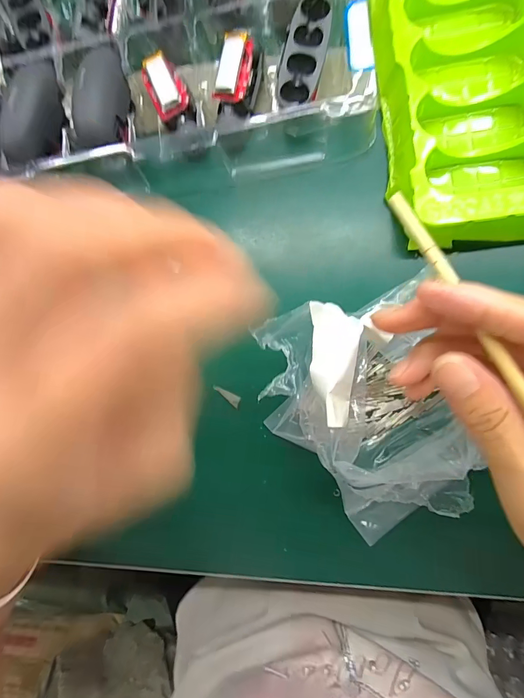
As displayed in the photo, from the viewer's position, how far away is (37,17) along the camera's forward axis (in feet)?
0.774

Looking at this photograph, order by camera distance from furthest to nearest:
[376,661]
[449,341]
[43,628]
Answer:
[43,628] > [376,661] > [449,341]

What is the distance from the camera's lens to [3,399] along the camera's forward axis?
7.9 centimetres

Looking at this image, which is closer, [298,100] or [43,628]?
[298,100]

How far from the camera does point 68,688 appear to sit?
0.565m

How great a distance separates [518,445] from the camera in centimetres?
12.8

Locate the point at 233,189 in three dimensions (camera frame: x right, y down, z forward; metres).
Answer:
(-0.019, -0.105, 0.242)

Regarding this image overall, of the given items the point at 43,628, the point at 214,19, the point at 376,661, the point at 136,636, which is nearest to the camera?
the point at 214,19

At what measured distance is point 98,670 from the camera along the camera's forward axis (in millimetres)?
590

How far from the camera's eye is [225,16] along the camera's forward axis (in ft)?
0.713

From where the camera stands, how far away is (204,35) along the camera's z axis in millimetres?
221

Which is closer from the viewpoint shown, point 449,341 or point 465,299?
point 465,299

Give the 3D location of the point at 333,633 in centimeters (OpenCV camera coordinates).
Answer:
(5.5, 21.6, 27.8)

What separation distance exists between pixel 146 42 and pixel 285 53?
0.100m

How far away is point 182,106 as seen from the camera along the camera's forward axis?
0.223 meters

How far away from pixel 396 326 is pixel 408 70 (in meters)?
0.152

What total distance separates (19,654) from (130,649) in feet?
0.925

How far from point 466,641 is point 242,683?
20.1 cm

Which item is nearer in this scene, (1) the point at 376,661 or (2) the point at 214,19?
(2) the point at 214,19

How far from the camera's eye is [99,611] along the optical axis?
86.8cm

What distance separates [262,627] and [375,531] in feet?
0.582

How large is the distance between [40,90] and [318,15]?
0.562 feet

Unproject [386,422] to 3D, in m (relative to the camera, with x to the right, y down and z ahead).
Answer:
(0.077, 0.046, 0.229)
